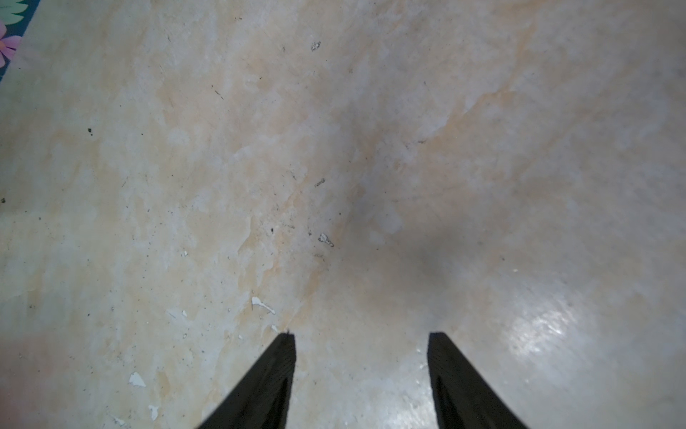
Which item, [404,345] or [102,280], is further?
[102,280]

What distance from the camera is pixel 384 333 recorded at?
13.7 cm

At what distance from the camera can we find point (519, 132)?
4.72 inches

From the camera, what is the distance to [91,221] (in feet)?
0.77

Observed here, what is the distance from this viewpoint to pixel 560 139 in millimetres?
114

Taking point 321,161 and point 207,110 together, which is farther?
point 207,110

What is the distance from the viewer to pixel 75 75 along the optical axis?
25.3 centimetres

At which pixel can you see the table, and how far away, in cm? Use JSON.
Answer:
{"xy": [334, 148], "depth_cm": 15.2}

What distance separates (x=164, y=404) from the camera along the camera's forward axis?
0.630 ft

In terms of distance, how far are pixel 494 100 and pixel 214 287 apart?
0.699ft

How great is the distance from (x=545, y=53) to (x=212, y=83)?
21.7cm

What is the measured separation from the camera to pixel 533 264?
0.12 m

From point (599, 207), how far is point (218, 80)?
0.25 metres

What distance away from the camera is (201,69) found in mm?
194

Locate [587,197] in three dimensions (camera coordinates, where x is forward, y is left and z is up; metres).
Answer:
(0.110, -0.109, 0.006)

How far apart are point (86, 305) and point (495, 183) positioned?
0.36 meters

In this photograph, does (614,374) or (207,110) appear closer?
(614,374)

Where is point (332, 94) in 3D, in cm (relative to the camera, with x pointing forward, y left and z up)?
(15.4, 1.1, 7.0)
